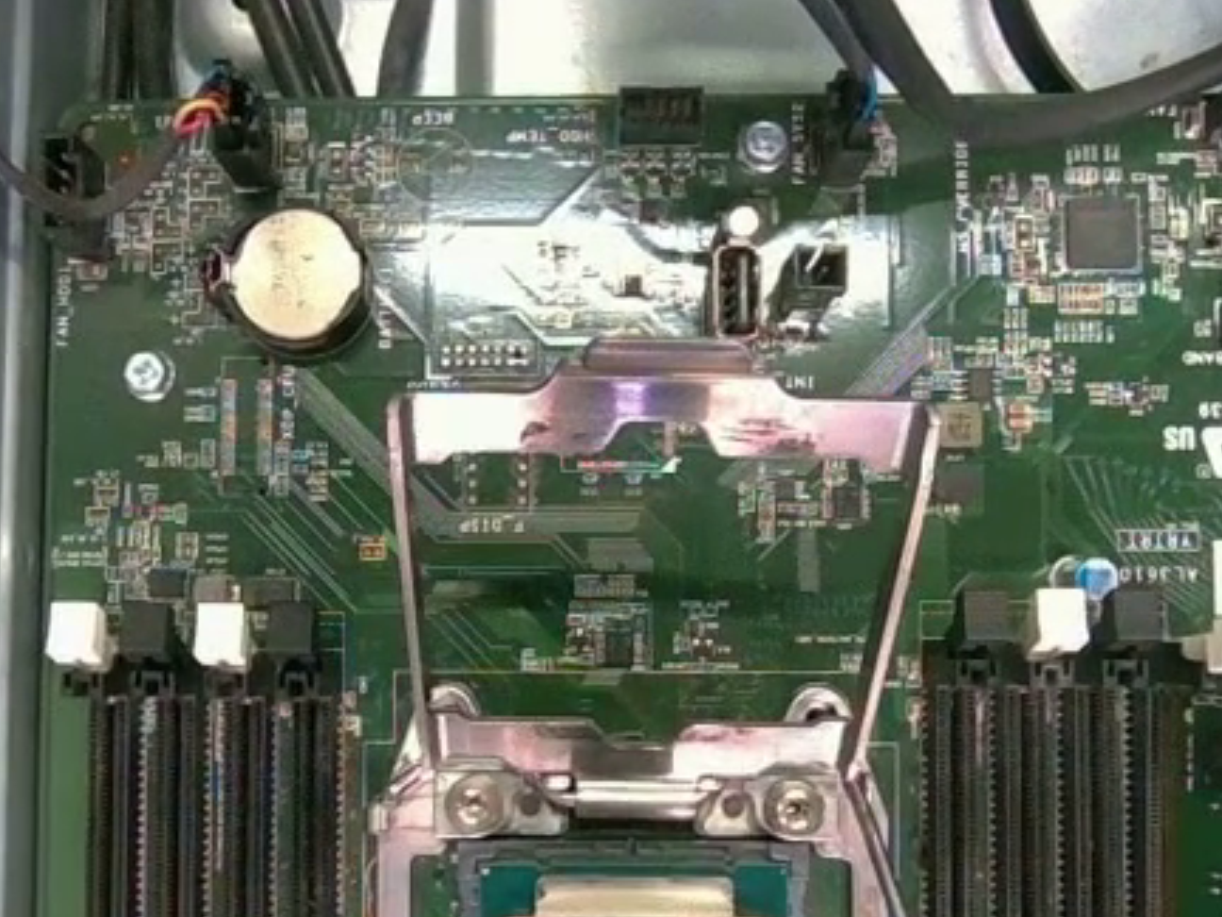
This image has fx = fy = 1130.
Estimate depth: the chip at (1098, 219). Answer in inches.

6.7 in

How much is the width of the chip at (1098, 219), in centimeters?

1.1 cm

